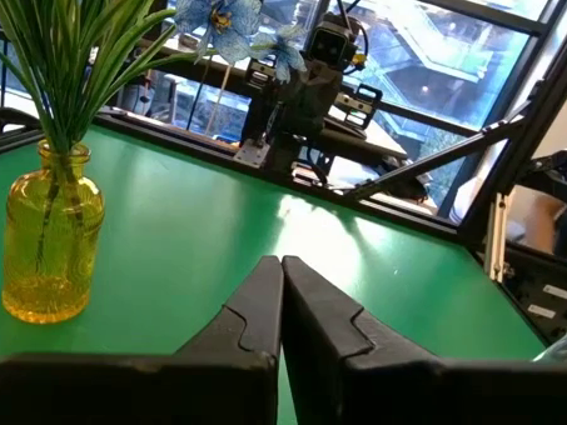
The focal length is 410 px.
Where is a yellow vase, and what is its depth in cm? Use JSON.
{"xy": [54, 201], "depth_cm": 27.5}
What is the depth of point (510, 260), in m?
0.73
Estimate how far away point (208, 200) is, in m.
0.60
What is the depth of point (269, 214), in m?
0.61
